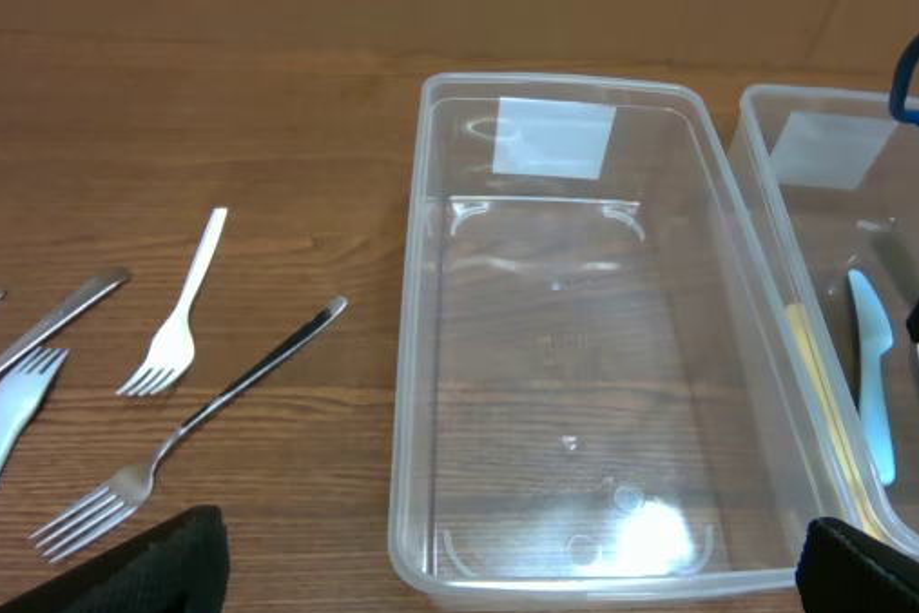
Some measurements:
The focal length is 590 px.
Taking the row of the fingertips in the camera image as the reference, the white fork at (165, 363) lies above it.
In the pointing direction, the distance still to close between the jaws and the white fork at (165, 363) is 23.3 centimetres.
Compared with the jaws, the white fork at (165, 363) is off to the left.
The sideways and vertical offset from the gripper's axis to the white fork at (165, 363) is 20.9 centimetres left and 10.1 centimetres down.
